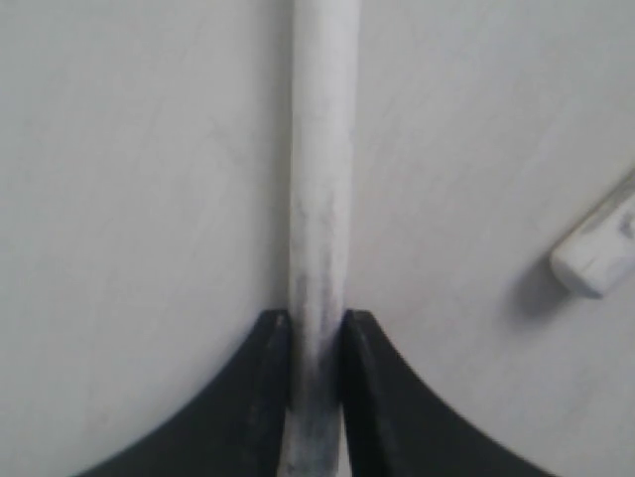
- Camera-to-point seen at (x=322, y=149) range? Use a full sentence.
- The point seen at (x=322, y=149) has a depth from the camera of 113 mm.
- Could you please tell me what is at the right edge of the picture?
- It is the blunt end of a whitish, bar-like object that is partly out of view.
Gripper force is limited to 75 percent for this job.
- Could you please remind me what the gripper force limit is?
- 75 percent
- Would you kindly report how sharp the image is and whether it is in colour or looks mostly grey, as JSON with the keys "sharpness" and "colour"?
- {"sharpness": "blurry", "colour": "mostly grey"}
- quick check: the spot at (x=53, y=371) or the spot at (x=435, y=409) closer to cam? Use a full sentence.
- In this photo, of the spot at (x=53, y=371) and the spot at (x=435, y=409), the one closer to the camera is the spot at (x=435, y=409).
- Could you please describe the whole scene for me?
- A long, slender white rod runs from the top of the view down between two dark gripper fingers at the bottom. It is seen against a plain, pale grey surface. Part of another whitish object with a blunt end shows at the right edge.
- Would you say the spot at (x=548, y=267) sits under 80 mm away from the camera? (yes/no)
- No
